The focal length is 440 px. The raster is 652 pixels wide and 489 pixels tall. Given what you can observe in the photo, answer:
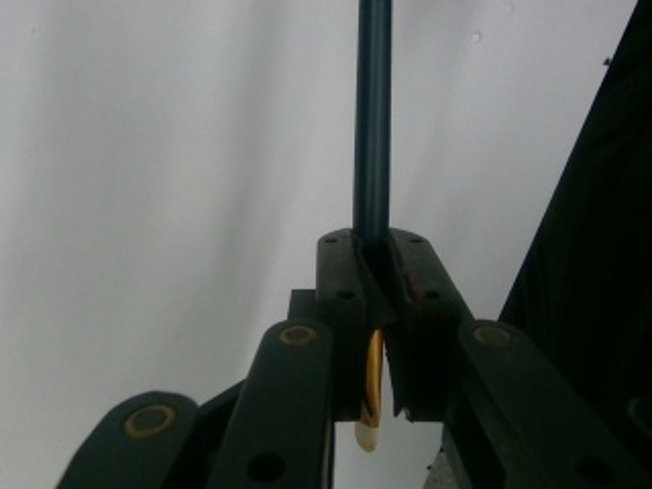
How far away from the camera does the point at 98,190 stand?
0.17m

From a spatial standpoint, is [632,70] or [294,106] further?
[632,70]

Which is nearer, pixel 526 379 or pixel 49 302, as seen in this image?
pixel 526 379

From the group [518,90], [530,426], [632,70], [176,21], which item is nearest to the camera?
[530,426]

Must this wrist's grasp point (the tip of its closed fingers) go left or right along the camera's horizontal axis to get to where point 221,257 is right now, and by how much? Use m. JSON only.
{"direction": "left", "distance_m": 0.052}

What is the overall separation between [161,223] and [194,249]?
0.02 m

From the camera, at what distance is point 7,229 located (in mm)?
165

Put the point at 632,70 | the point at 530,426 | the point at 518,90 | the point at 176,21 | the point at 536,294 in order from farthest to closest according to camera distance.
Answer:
the point at 536,294 > the point at 632,70 > the point at 518,90 > the point at 176,21 > the point at 530,426

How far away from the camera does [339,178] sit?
17.4 centimetres

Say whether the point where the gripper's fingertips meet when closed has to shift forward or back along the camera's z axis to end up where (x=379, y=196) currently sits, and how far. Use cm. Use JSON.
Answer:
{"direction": "back", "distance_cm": 2.8}

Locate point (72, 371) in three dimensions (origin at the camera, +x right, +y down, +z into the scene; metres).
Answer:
(-0.107, 0.054, 0.185)

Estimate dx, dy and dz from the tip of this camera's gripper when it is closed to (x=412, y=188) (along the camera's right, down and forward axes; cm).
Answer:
(2.5, -3.0, 6.6)

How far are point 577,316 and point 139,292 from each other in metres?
0.26

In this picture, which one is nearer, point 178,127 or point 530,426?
point 530,426

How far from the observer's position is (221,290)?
182 millimetres

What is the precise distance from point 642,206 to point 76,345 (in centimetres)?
29.7

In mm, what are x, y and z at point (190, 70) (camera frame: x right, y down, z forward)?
(-48, -62, 156)

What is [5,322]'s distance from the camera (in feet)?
0.58

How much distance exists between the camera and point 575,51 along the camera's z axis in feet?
0.56

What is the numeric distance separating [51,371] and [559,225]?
289 millimetres

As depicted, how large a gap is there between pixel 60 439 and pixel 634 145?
0.33 meters

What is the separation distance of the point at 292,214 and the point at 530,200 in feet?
0.33

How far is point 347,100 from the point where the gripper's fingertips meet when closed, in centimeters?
8.1

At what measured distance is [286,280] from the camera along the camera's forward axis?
0.603 feet

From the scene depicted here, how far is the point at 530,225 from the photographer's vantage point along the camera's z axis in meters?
0.19

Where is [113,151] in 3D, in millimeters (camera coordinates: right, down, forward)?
(-78, -34, 162)

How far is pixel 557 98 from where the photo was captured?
0.579 feet
